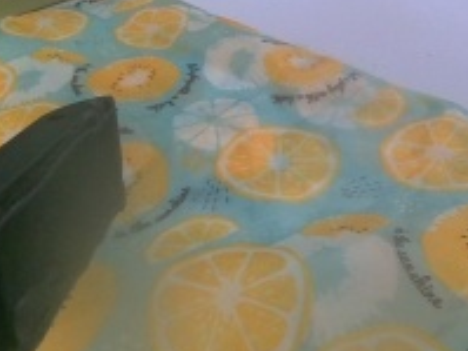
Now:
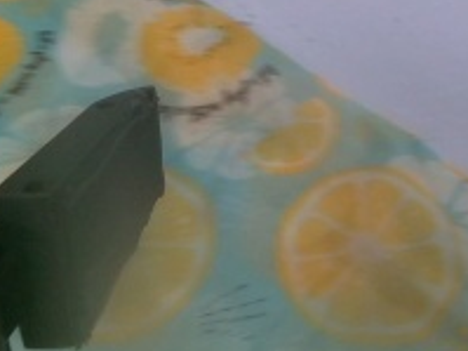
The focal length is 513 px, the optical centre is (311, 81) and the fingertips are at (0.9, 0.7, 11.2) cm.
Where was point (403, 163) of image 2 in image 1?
[453, 112]
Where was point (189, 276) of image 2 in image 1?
[327, 174]
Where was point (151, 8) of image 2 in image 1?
[267, 46]
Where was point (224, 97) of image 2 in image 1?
[328, 88]
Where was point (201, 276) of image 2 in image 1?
[335, 174]
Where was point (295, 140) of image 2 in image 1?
[380, 108]
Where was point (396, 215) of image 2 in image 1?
[454, 135]
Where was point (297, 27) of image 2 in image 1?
[366, 55]
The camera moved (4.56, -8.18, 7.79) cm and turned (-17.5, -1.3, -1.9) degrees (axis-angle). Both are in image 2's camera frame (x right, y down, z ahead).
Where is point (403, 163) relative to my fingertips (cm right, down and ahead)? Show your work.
In image 1: (453, 112)
Lens distortion: small
Corrected for the turn = (453, 112) rotated by (17.5, 1.3, 1.9) degrees = (471, -42)
Shift in y = -42 - 163 = -205 px
Pixels from centre = -42 - 81 = -123 px
Depth = (focal length · move down - pixels from centre · move ahead) / shift = (513 · (-8.18) - (-123) · 7.79) / (-205) = (-4196.34 - (-958.17)) / (-205) = -3238.17 / (-205) = 15.8 cm
Right of the camera = (x - centre x) · depth / focal length = (403 - 311) · 15.8 / 513 = 2.8 cm
Down from the camera = (y - centre y) · depth / focal length = (163 - 81) · 15.8 / 513 = 2.5 cm
From the fingertips = (right, down, depth) - fingertips = (2.8, 2.5, 15.8) - (0.9, 0.7, 11.2) = (1.9, 1.8, 4.6) cm
Would closing now pinch that exact spot? no
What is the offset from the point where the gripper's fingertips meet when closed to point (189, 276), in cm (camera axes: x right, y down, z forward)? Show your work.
In image 1: (327, 174)
Lens distortion: small
Corrected for the turn = (327, 174) rotated by (17.5, 1.3, 1.9) degrees = (338, 17)
Shift in y = 17 - 276 = -259 px
Pixels from centre = 17 - 81 = -64 px
Depth = (focal length · move down - pixels from centre · move ahead) / shift = (513 · (-8.18) - (-64) · 7.79) / (-259) = (-4196.34 - (-498.56)) / (-259) = -3697.78 / (-259) = 14.3 cm
Right of the camera = (x - centre x) · depth / focal length = (189 - 311) · 14.3 / 513 = -3.4 cm
Down from the camera = (y - centre y) · depth / focal length = (276 - 81) · 14.3 / 513 = 5.4 cm
From the fingertips = (right, down, depth) - fingertips = (-3.4, 5.4, 14.3) - (0.9, 0.7, 11.2) = (-4.3, 4.7, 3.1) cm
Would closing now pinch that exact spot? no
